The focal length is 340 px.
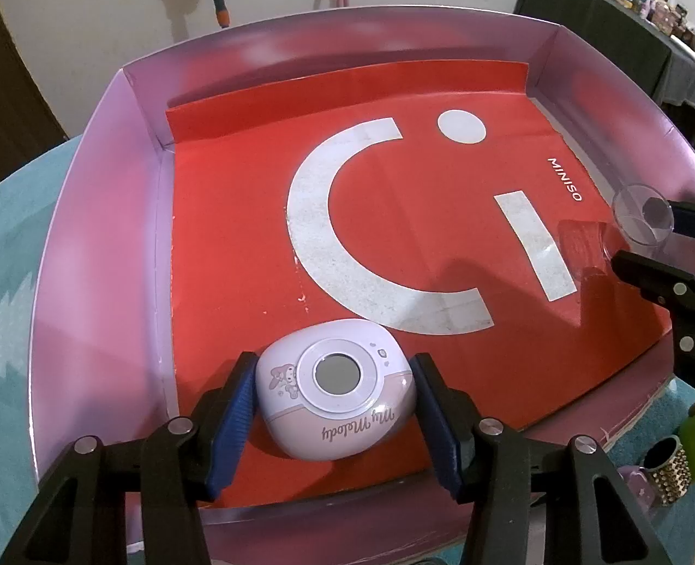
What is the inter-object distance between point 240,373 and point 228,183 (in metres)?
0.112

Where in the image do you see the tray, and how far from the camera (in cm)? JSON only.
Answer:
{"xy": [102, 232], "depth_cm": 10.6}

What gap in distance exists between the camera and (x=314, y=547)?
96mm

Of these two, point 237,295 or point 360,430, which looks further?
point 237,295

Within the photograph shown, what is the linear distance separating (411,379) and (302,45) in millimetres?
182

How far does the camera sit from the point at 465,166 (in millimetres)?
176

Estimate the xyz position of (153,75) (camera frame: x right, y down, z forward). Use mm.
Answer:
(-108, -117, 140)

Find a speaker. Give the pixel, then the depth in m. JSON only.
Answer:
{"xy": [336, 388], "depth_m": 0.096}

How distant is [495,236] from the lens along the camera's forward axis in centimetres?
15.7

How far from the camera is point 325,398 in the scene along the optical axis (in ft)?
0.309

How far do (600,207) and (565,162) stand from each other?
0.038 m

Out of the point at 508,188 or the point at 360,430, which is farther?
the point at 508,188

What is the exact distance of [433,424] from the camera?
3.36 inches

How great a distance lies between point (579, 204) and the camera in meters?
0.166

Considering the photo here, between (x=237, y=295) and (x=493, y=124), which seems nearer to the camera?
(x=237, y=295)

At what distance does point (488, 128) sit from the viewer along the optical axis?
0.622ft

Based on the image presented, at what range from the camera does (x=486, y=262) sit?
0.150 meters

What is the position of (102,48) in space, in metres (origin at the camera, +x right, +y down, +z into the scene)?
(-0.759, -0.730, 0.645)

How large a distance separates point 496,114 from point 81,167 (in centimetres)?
23.9
